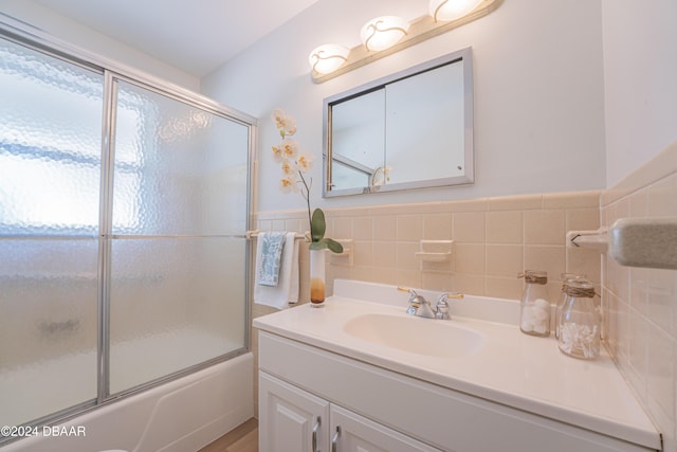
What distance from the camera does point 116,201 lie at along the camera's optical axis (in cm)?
114

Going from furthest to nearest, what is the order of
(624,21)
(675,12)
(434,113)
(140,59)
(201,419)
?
(140,59)
(201,419)
(434,113)
(624,21)
(675,12)

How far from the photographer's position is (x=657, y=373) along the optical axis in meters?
0.40

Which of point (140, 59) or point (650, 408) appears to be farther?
point (140, 59)

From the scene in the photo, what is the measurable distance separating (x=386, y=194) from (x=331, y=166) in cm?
34

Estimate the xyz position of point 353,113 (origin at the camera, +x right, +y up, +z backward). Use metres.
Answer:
(0.07, 0.54, -1.24)

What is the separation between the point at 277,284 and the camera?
1.33 metres

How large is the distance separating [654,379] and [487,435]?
0.28m

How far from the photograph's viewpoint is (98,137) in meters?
1.09

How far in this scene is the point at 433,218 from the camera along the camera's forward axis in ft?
3.27

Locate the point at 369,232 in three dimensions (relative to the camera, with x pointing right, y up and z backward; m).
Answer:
(0.14, -0.03, -1.16)

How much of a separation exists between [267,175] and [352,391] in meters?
1.31

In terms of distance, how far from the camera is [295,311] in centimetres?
99

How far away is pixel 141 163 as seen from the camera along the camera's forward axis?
1226 mm

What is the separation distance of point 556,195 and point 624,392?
528mm

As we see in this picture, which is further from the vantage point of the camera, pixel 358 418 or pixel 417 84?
pixel 417 84

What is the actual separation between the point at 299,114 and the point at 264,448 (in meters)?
1.48

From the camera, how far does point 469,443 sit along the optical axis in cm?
51

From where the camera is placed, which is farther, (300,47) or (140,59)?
(140,59)

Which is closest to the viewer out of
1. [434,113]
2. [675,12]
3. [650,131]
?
[675,12]

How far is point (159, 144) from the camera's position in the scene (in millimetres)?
1294

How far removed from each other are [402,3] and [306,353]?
55.9 inches

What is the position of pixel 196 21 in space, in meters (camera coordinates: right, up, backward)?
(-0.84, 1.21, -1.53)
